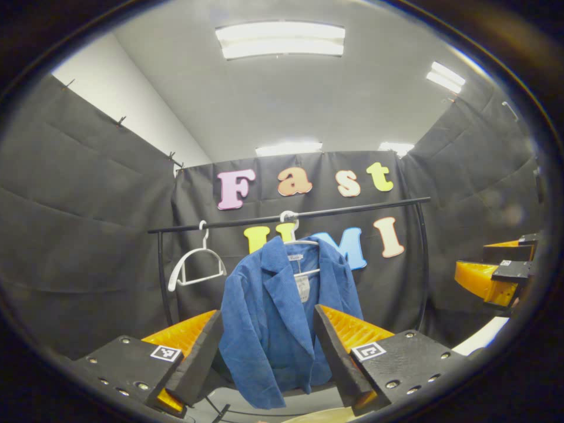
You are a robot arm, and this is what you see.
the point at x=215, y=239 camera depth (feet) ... 3.8
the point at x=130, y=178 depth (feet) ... 2.9
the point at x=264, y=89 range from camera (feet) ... 6.4
